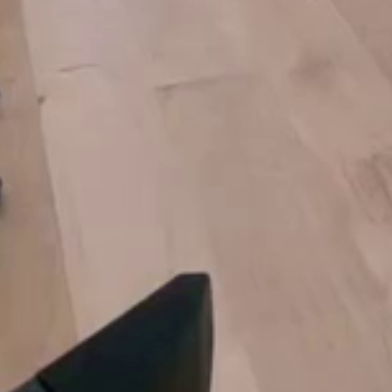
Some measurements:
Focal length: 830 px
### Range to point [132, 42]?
38.0 cm

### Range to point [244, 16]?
38.9 cm

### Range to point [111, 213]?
30.2 cm

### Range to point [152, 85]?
35.5 cm

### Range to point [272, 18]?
38.6 cm

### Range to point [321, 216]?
29.4 cm

